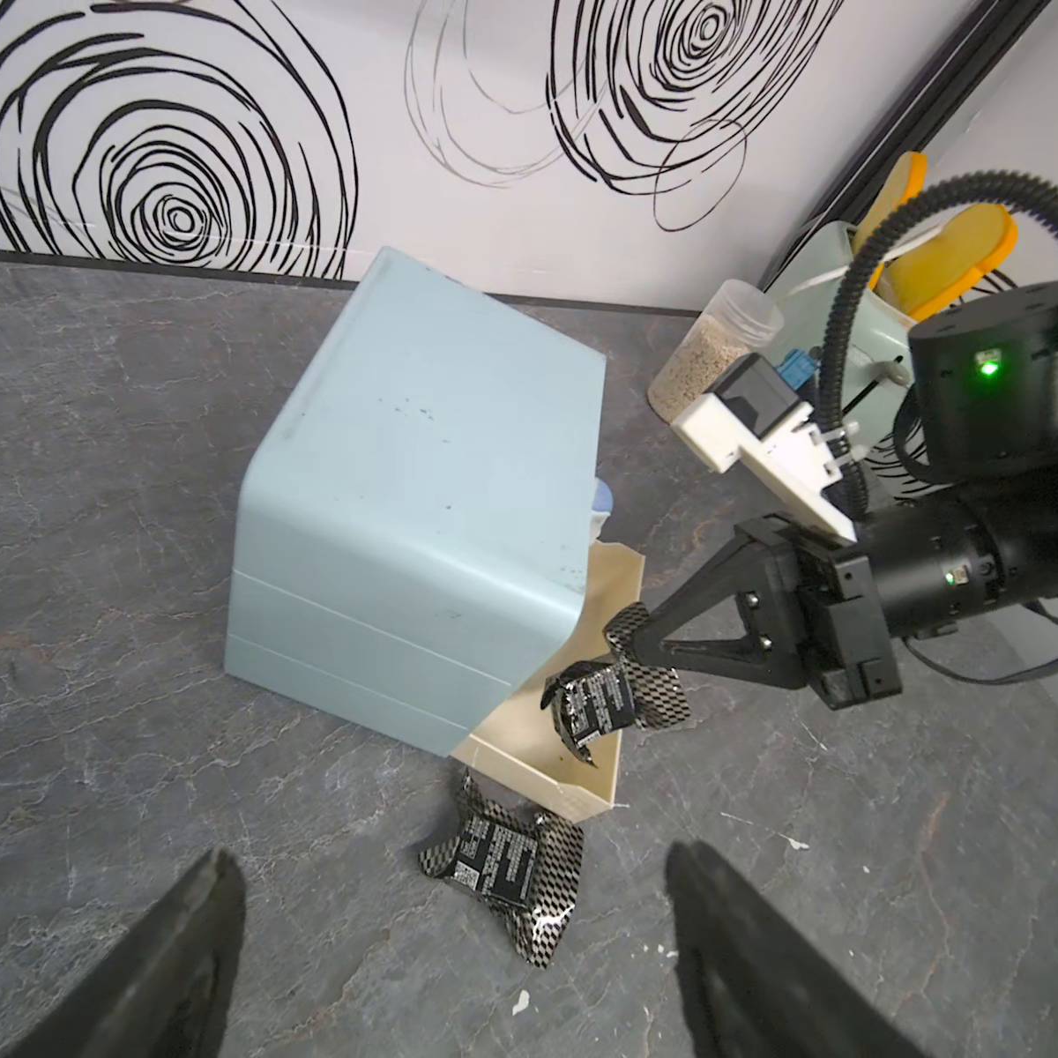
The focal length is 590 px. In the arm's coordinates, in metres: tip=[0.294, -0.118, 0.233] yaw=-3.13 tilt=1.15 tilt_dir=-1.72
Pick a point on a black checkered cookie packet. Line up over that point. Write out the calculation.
Black checkered cookie packet: pixel (599, 711)
Where the gripper would land: (278, 964)
Offset right in the image ~ 0.132 m
Offset up in the image ~ 0.098 m
Image right, in the arm's axes = (cos(yaw), sin(yaw)) = (cos(-3.13), sin(-3.13)) = (-1.000, -0.012)
Image up, in the arm's axes = (-sin(yaw), cos(yaw)) = (0.012, -1.000)
Move = offset right * image right + offset up * image up = 0.132 * (-1.000, -0.012) + 0.098 * (0.012, -1.000) = (-0.131, -0.100) m
New position = tip + move = (0.294, -0.118) + (-0.131, -0.100) = (0.163, -0.218) m
Distance to move = sqrt((-0.131)**2 + (-0.100)**2) = 0.165 m
Lined up already (within 0.02 m)? 0.165 >= 0.02, so no
